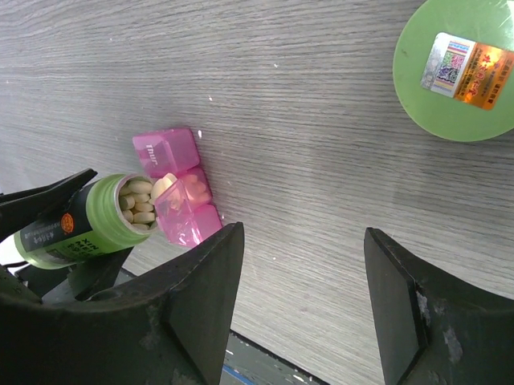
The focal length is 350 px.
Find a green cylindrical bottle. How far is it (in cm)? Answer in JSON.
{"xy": [84, 232], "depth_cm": 21.5}
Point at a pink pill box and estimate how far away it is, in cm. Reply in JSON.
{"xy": [189, 220], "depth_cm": 23.8}
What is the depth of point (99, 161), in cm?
33.2
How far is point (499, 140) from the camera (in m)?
0.129
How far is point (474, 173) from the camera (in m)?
0.139
